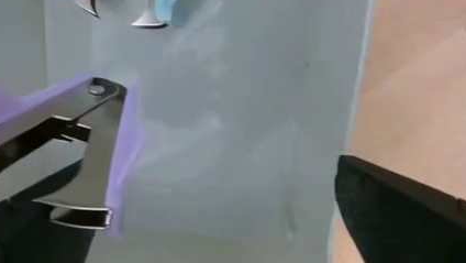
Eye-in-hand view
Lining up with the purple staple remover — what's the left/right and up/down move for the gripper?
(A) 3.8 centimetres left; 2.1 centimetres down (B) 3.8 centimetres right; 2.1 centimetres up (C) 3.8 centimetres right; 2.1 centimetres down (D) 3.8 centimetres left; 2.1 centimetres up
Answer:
D
